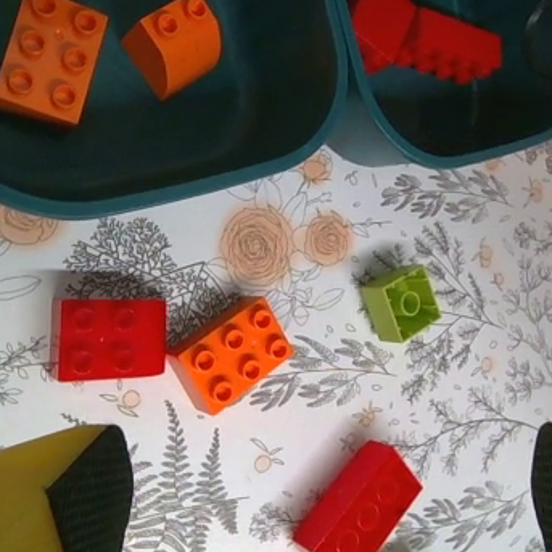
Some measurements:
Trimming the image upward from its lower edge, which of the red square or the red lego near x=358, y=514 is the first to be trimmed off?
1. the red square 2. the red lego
2
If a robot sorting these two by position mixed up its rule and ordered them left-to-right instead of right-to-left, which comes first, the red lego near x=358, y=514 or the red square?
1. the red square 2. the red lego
1
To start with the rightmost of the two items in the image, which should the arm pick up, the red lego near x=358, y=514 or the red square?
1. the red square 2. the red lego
2
